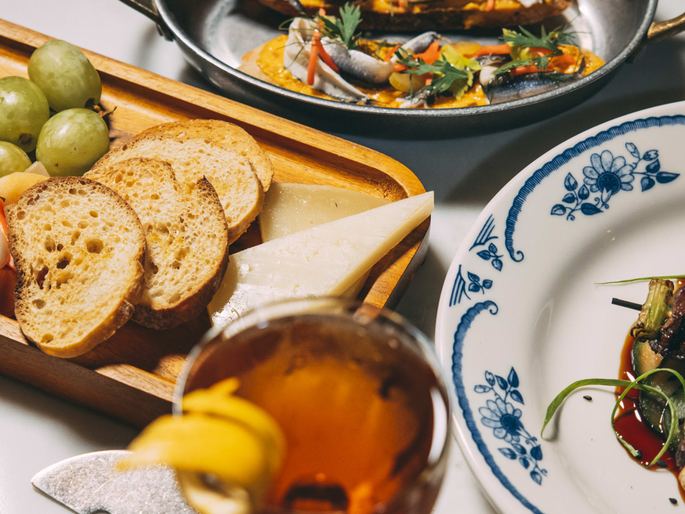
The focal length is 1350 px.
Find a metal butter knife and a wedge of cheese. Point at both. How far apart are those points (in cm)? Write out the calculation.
Metal butter knife: pixel (170, 507), depth: about 46.8 cm
Wedge of cheese: pixel (316, 259), depth: about 49.4 cm
Offset in the image plane: about 10.2 cm
Depth offset = 49.4 - 46.8 = 2.6 cm
Total distance = sqrt(offset in the image plane^2 + depth offset^2) = sqrt(10.2^2 + 2.6^2) = 10.5 cm
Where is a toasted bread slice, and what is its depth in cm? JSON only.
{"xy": [75, 263], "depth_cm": 49.5}
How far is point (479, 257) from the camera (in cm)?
47.9
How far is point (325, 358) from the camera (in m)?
0.355
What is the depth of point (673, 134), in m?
0.513
